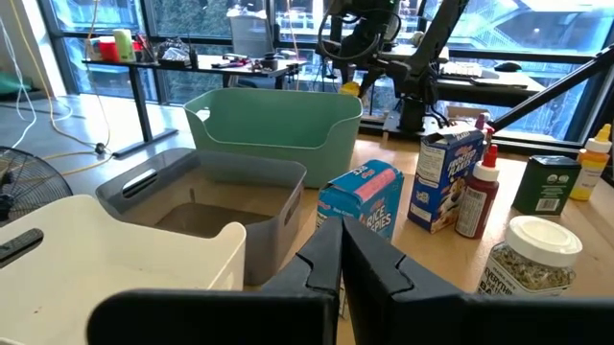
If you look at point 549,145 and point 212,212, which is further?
point 549,145

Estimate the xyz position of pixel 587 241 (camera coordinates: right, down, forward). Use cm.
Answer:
(35.4, 8.5, 39.1)

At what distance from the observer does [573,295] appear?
31.1 cm

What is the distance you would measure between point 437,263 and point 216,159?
311 millimetres

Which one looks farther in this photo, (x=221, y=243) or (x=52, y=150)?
(x=52, y=150)

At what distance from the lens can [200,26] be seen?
134.71 inches

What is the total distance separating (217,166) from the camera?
1.428ft

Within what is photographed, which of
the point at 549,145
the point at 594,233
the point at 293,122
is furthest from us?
the point at 549,145

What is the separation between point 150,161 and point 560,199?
1.834 ft

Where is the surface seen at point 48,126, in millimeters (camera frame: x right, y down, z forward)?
(-2684, -511, 3153)

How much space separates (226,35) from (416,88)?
10.689ft

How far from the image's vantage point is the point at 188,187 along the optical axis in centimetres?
43.3

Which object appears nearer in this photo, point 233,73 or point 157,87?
point 233,73

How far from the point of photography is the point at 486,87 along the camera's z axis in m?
1.032

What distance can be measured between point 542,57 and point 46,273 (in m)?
3.692

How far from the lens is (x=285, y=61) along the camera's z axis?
2.274 meters

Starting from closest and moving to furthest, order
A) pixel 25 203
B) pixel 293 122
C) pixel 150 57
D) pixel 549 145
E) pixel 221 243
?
pixel 221 243
pixel 293 122
pixel 549 145
pixel 25 203
pixel 150 57

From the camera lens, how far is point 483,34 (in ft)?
9.601

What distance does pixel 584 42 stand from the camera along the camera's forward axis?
8.971ft

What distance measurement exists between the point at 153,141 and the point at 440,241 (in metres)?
2.985

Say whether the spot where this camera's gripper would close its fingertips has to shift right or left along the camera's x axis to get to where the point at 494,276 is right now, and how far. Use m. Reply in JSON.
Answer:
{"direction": "right", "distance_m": 0.137}

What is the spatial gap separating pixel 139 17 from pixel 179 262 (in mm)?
4122

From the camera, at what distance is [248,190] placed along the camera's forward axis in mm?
434

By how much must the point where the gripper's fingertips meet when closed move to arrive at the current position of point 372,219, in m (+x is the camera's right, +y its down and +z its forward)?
(0.041, 0.017, 0.142)

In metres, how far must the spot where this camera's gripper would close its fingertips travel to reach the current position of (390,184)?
0.161

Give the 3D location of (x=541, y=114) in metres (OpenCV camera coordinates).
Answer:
(2.428, -0.642, 3.222)

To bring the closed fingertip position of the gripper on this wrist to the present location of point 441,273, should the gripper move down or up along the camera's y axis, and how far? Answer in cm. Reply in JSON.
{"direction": "down", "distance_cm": 8.7}
